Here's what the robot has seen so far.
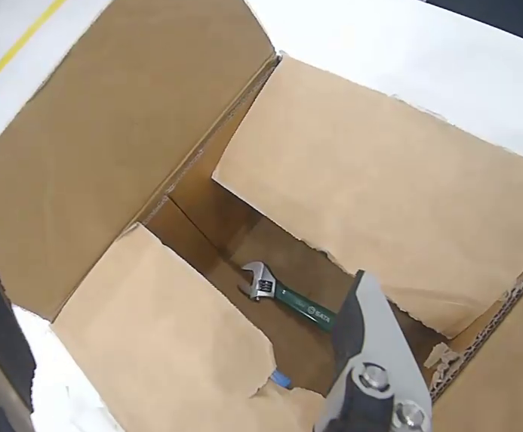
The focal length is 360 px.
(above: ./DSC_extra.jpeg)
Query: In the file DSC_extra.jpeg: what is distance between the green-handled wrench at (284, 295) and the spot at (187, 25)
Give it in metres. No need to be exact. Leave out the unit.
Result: 0.27
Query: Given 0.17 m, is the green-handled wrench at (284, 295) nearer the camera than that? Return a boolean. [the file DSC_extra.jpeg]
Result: False
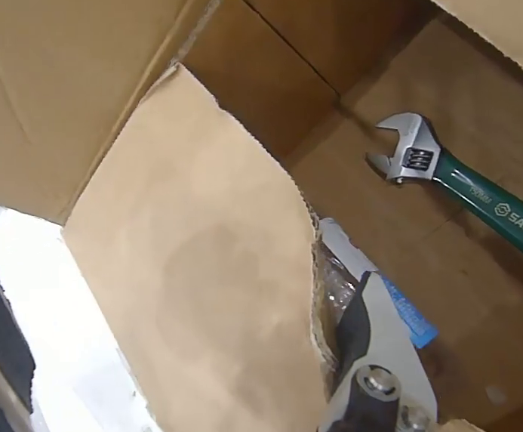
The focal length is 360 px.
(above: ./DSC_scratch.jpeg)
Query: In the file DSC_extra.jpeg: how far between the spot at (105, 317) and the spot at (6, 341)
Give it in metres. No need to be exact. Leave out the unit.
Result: 0.19
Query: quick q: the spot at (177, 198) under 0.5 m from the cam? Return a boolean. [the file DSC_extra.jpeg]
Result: True
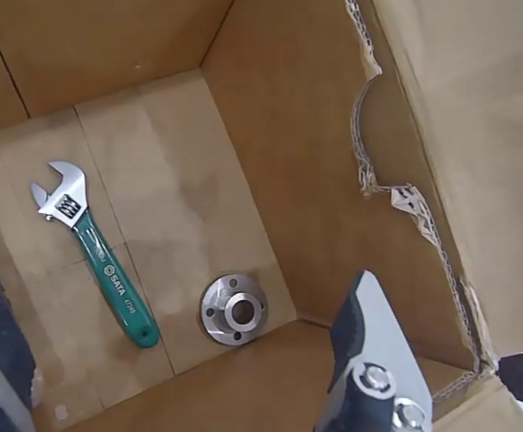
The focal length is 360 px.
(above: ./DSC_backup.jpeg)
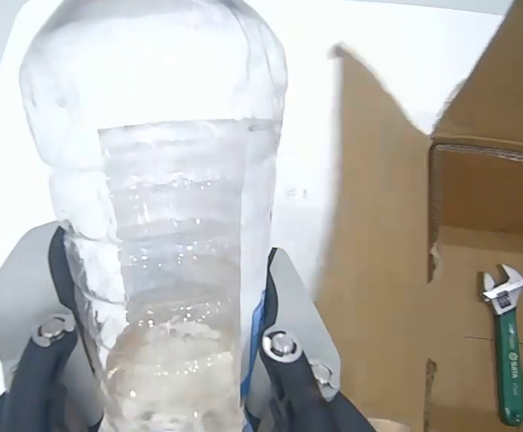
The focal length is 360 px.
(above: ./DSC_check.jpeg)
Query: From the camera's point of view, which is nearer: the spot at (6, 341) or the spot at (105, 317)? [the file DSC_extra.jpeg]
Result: spot at (6, 341)
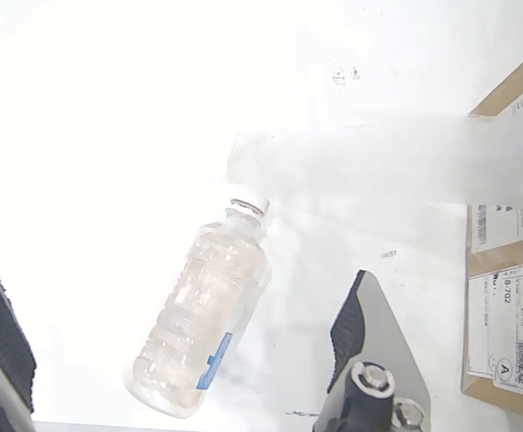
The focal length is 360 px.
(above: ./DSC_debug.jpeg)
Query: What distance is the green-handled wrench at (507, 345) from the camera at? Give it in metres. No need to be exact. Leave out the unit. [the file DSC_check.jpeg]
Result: 0.39
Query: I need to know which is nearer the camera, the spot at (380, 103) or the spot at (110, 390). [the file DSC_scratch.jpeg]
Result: spot at (380, 103)
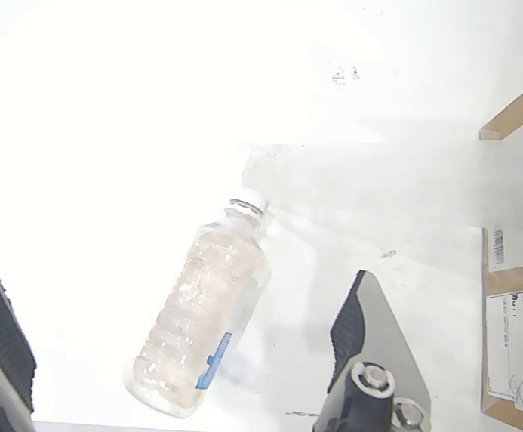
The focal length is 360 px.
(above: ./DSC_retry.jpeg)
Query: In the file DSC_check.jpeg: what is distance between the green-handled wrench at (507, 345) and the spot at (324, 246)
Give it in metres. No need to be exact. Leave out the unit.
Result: 0.20
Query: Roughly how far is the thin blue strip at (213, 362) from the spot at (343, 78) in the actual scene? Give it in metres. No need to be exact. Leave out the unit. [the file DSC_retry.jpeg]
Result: 0.28
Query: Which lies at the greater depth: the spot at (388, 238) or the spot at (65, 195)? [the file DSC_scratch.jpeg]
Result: spot at (388, 238)
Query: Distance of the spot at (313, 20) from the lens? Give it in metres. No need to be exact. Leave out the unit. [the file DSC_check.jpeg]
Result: 0.51
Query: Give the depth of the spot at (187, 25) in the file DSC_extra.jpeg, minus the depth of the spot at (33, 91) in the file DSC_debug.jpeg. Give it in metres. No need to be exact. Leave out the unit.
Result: -0.08
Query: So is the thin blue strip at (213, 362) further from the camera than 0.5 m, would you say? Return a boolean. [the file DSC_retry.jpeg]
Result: False
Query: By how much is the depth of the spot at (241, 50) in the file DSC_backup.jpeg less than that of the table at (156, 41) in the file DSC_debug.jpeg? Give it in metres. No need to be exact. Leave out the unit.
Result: 0.12
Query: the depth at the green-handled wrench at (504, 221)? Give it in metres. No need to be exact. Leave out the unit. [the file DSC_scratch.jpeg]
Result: 0.23
